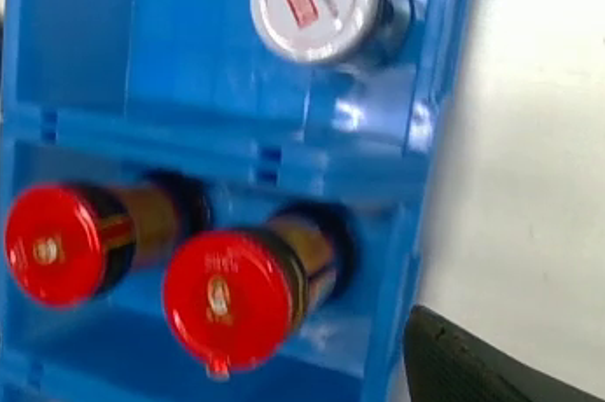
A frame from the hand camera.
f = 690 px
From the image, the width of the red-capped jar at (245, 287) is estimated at 2.3 in.
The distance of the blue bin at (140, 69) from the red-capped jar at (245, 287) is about 8.8 in.
